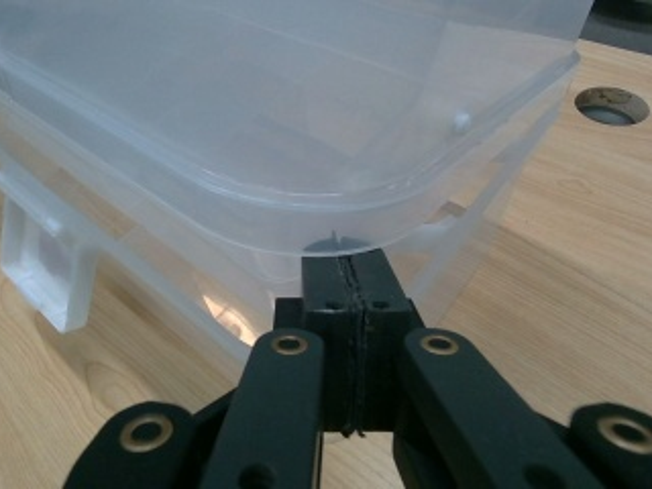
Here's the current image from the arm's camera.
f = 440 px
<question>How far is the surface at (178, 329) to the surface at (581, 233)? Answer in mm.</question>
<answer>247 millimeters</answer>
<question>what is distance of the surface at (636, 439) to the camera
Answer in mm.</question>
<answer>57 millimeters</answer>
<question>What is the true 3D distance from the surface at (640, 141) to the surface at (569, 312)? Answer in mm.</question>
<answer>162 millimeters</answer>
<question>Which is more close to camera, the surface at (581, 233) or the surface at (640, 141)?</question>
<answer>the surface at (581, 233)</answer>
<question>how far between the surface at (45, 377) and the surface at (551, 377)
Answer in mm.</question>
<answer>266 millimeters</answer>
